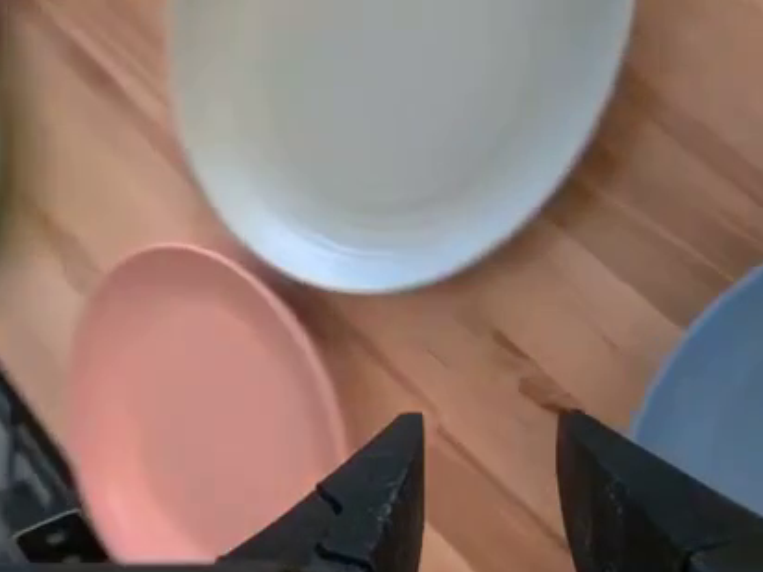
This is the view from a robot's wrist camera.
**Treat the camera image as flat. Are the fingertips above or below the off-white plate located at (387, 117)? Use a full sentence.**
The fingertips appear below the off-white plate located at (387, 117) in the camera image.

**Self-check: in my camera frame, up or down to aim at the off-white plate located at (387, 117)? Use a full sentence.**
In my own camera frame, to point at the off-white plate located at (387, 117) I have to go up.

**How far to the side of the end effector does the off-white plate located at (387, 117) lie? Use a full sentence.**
The horizontal offset in the image from the tool tip to the off-white plate located at (387, 117) is 2.9 centimetres left.

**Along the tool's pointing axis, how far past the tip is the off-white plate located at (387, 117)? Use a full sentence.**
The along-axis distance from the fingertips to the off-white plate located at (387, 117) works out to 16.0 centimetres.

